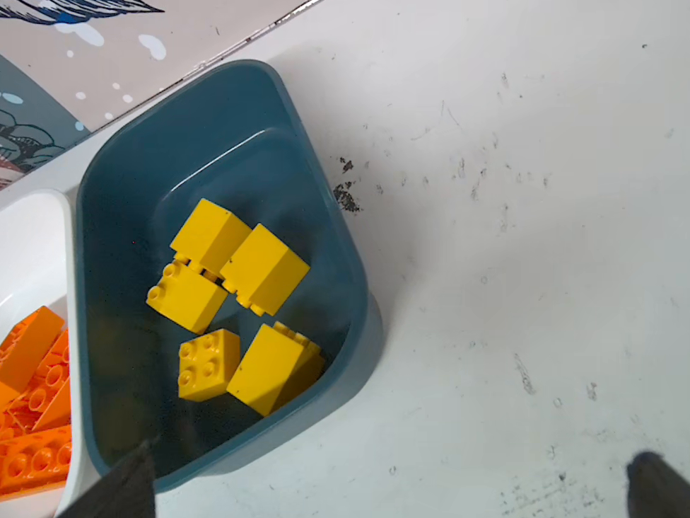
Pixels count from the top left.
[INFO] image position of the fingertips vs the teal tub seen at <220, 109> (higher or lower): Lower.
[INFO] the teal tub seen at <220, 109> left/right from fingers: Left by 13 centimeters.
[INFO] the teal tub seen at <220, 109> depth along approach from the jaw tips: 30 centimeters.
